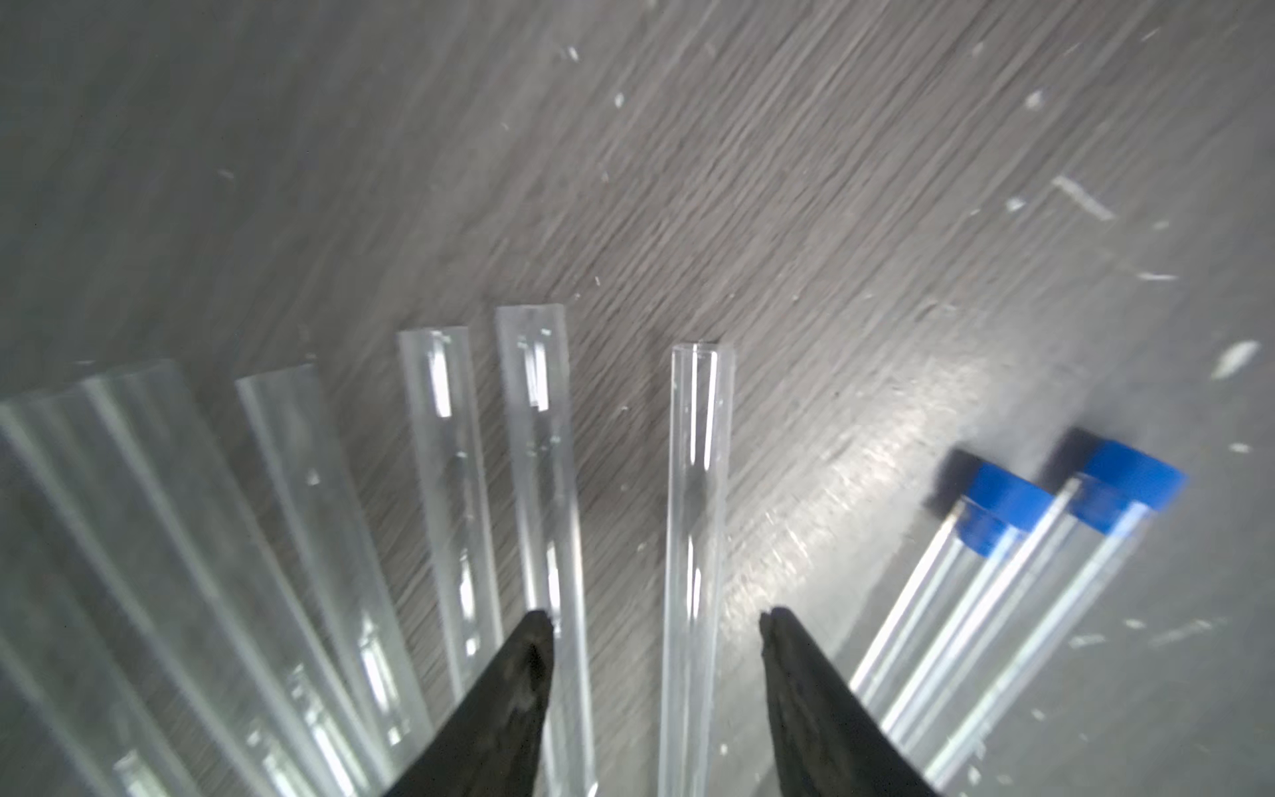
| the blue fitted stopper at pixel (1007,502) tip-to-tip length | 20 mm |
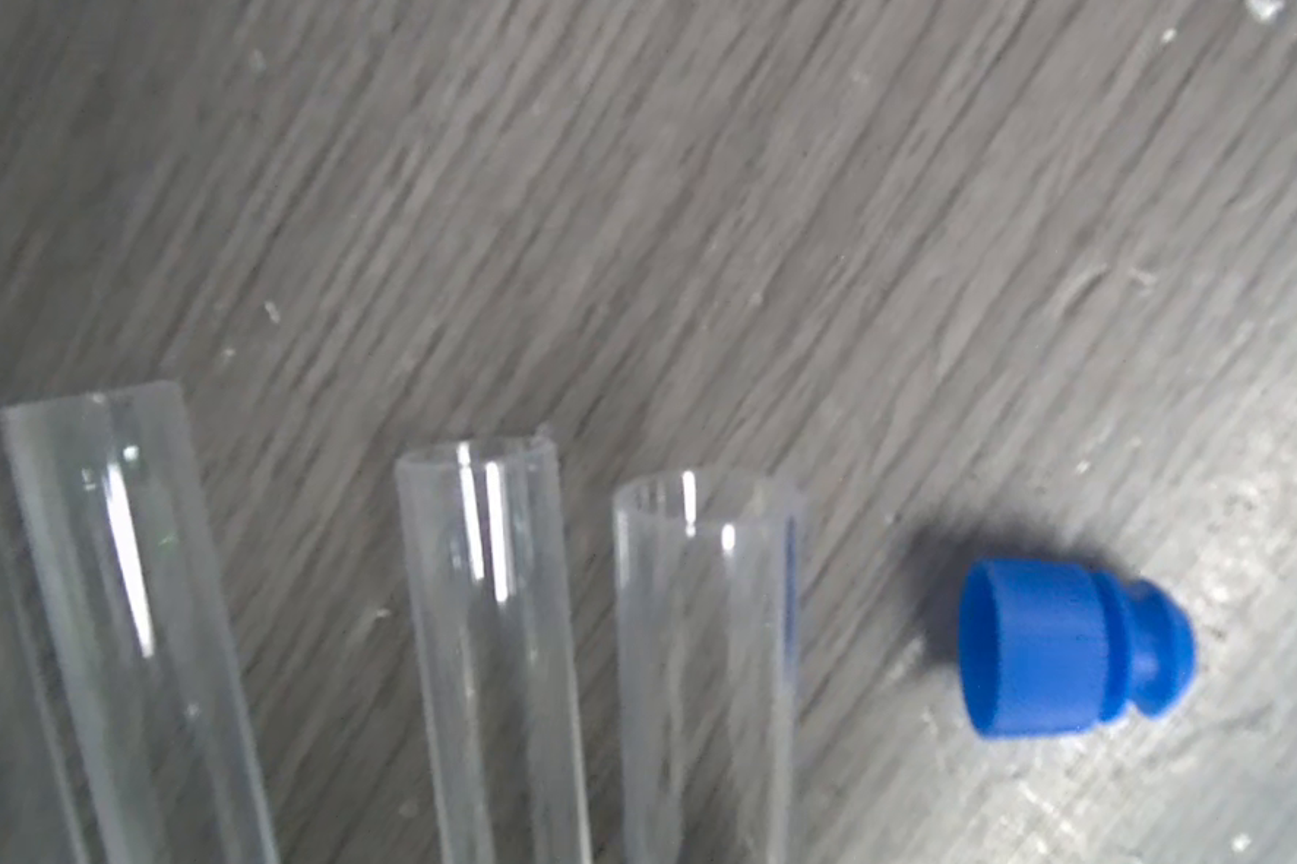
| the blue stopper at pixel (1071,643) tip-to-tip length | 21 mm |
